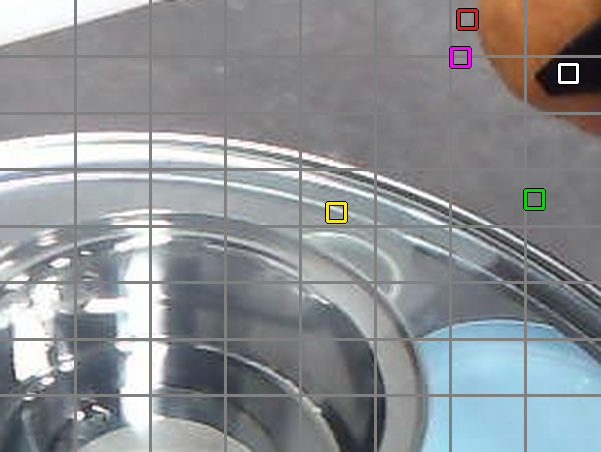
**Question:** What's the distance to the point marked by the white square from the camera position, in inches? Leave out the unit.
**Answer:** 15.1

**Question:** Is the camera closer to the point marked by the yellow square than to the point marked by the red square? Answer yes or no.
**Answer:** yes

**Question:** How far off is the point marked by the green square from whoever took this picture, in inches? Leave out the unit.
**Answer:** 31.6

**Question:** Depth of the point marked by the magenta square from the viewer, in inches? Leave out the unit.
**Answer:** 37.2

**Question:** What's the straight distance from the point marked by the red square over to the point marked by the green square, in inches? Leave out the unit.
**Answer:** 10.1

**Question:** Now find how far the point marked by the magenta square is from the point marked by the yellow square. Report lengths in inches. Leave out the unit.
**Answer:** 30.0

